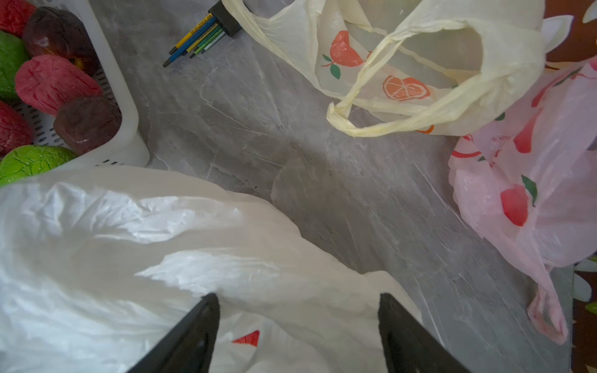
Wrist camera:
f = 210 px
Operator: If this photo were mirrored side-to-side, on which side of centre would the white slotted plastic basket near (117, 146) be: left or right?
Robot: right
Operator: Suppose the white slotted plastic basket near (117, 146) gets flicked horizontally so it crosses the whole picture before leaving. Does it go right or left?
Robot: right
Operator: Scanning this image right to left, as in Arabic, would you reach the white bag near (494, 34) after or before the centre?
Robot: before
